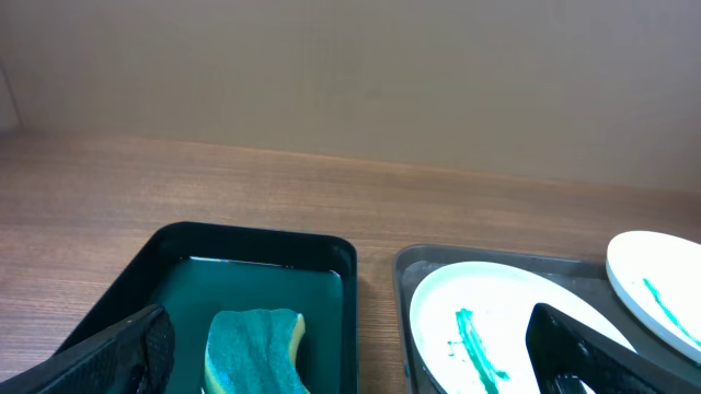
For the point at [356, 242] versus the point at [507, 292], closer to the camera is the point at [507, 292].
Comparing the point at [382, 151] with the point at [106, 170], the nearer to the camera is the point at [106, 170].
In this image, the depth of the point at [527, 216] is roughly 51.3 centimetres.
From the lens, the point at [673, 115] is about 58.3 centimetres away.
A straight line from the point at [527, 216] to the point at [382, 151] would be 24.8 centimetres long.
